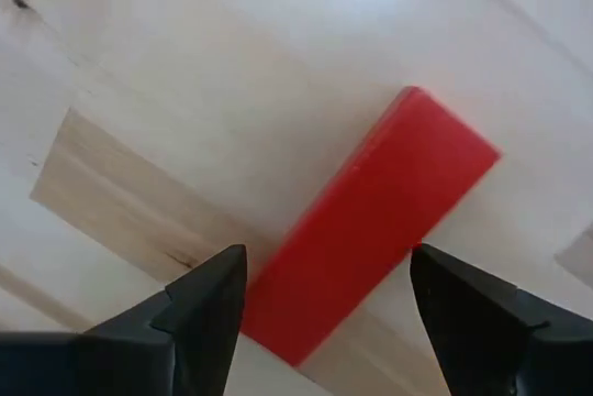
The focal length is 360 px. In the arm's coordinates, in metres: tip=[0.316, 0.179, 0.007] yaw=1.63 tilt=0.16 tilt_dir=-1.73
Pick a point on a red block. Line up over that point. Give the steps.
Red block: pixel (301, 297)
Where the gripper would land: (329, 261)
Error right in the picture ≈ -0.008 m
Error up in the picture ≈ -0.014 m
Picture right, in the arm's axes = (cos(yaw), sin(yaw)) = (cos(1.63), sin(1.63)) = (-0.059, 0.998)
Picture up, in the arm's axes = (-sin(yaw), cos(yaw)) = (-0.998, -0.059)
Move = error right × picture right + error up × picture up = -0.008 × (-0.059, 0.998) + (-0.014) × (-0.998, -0.059) = (0.014, -0.007) m
Target = tip + move = (0.316, 0.179) + (0.014, -0.007) = (0.330, 0.172) m
Distance to move = √(0.014² + (-0.007)²) = 0.016 m
Lined up before moving (within 0.02 m)? 0.016 < 0.02, so yes
